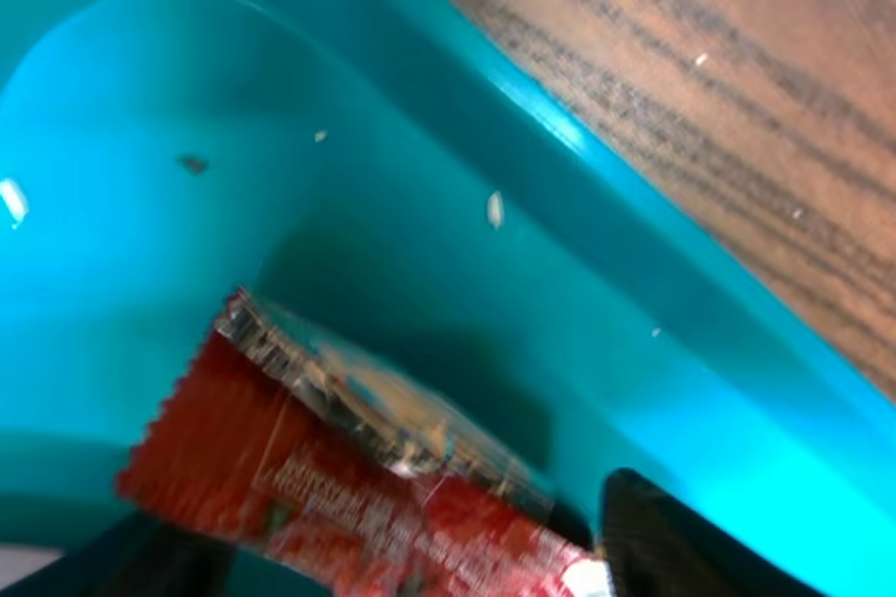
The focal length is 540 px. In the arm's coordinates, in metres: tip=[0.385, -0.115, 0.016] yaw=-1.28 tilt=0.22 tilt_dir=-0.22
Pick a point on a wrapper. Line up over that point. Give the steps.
Wrapper: pixel (326, 468)
Spot straight below the gripper: (418, 491)
Error right in the image: about -0.015 m
Error up in the image: about 0.016 m
Image right, in the arm's axes = (cos(yaw), sin(yaw)) = (cos(-1.28), sin(-1.28)) = (0.287, -0.958)
Image up, in the arm's axes = (-sin(yaw), cos(yaw)) = (0.958, 0.287)
Move = error right * image right + error up * image up = -0.015 * (0.287, -0.958) + 0.016 * (0.958, 0.287) = (0.011, 0.019) m
Goal = tip + move = (0.385, -0.115) + (0.011, 0.019) = (0.396, -0.096) m
Length of the move = sqrt(0.011^2 + 0.019^2) = 0.022 m
Already lined up (within 0.02 m)? 0.022 >= 0.02, so no
